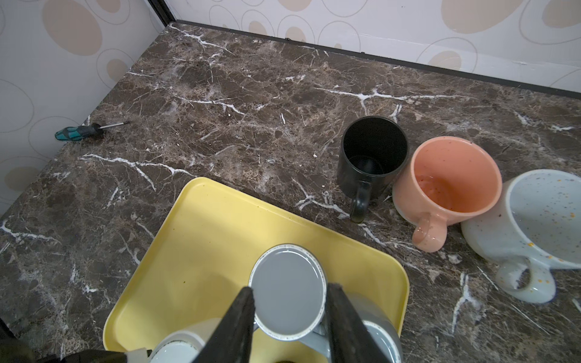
How far from the grey mug at (x=287, y=308) is the table at (x=220, y=94)? Answer: Around 43.0 centimeters, point to point.
What's the range from the camera to point (x=289, y=321)? Answer: I'd estimate 18.1 centimeters.
Could you estimate how far the table at (x=220, y=94) is from the camera? Answer: Around 46.1 centimeters.
What's the distance from my viewpoint to point (x=293, y=107)? Answer: It's roughly 41.4 centimeters from the lens.
From where this photo was taken, how far away is the grey mug at (x=287, y=308)? Answer: Roughly 18.5 centimeters from the viewpoint.
